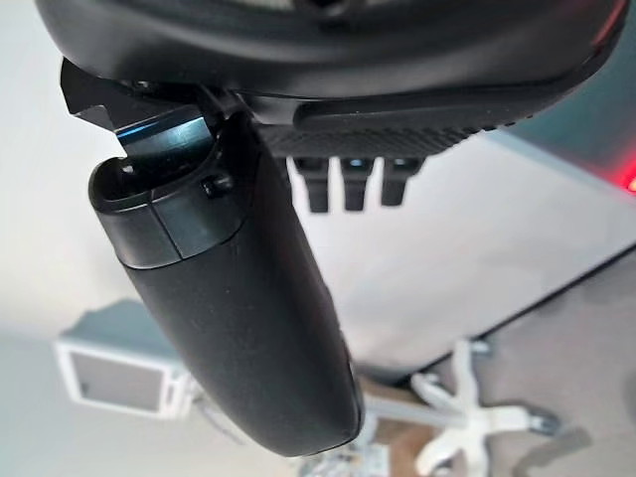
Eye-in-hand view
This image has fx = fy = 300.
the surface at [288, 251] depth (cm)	7
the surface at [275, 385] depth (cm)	8
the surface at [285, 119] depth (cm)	7
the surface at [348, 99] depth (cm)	6
